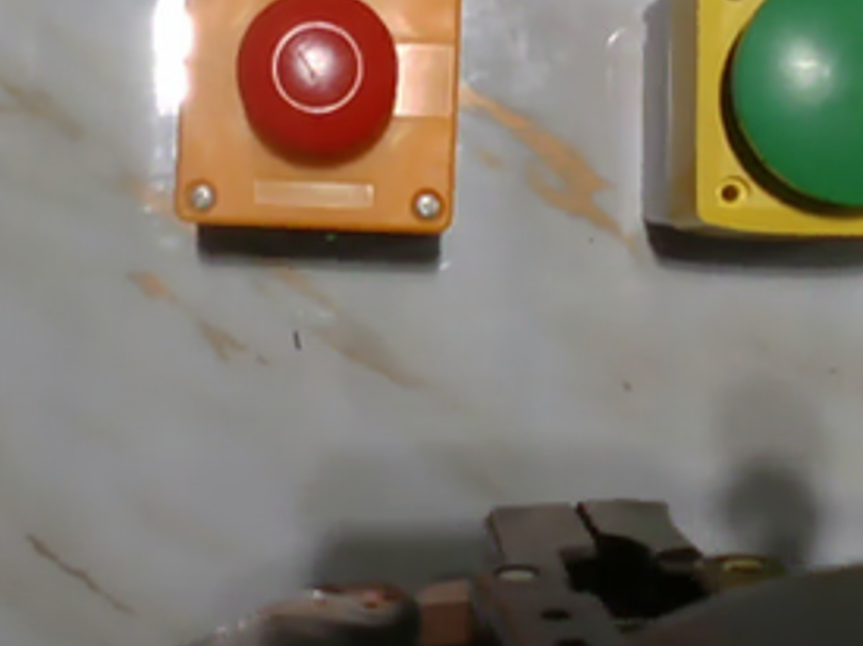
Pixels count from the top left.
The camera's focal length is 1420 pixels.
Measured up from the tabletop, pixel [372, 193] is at 6 cm.
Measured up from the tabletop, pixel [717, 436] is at 0 cm.
